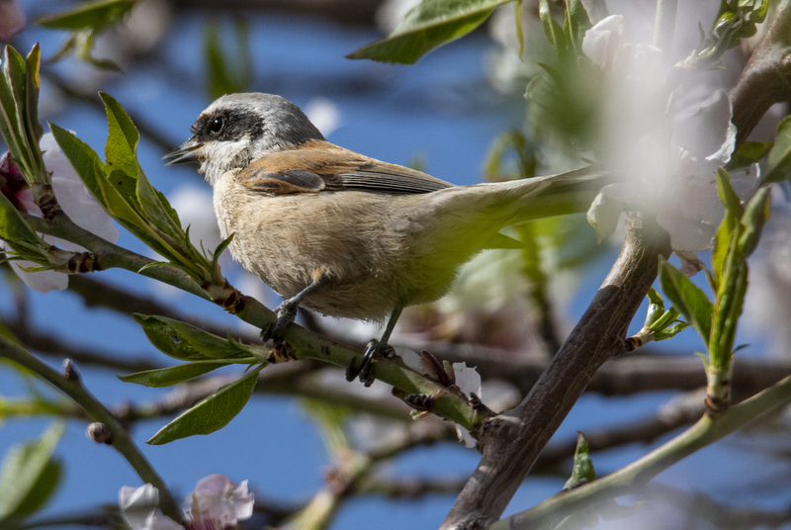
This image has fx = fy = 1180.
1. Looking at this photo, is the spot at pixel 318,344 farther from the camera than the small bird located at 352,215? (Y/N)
N.
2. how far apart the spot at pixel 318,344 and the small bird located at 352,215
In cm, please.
10 centimetres.
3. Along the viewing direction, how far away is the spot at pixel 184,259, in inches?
9 inches.
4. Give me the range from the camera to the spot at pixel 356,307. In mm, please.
313 millimetres.
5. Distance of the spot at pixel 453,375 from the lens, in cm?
23 centimetres.
